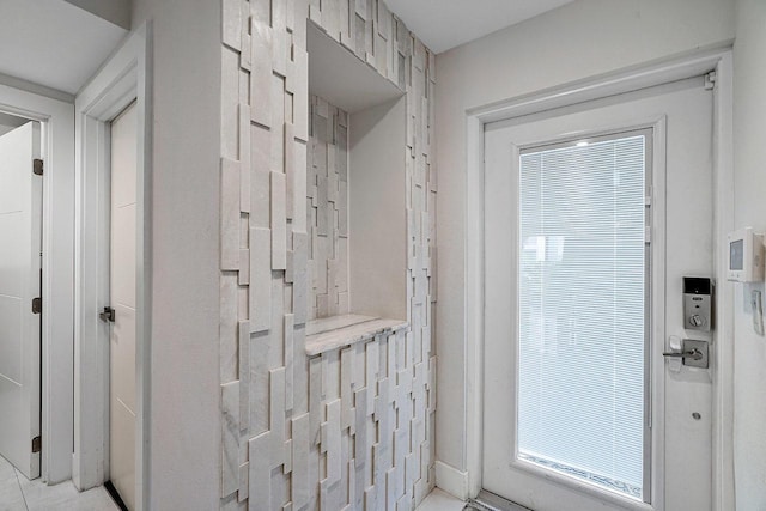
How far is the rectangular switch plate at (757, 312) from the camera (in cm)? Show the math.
Edge pixels: (755, 289), (760, 336)
True size ≈ 13.3 cm
Apparent size = √((760 − 755)² + (336 − 289)²) = 47 px
Focal length ≈ 360 px
Distance from the camera = focal length × true size ÷ apparent size = 360 × 13.3 ÷ 47 = 101.9 cm
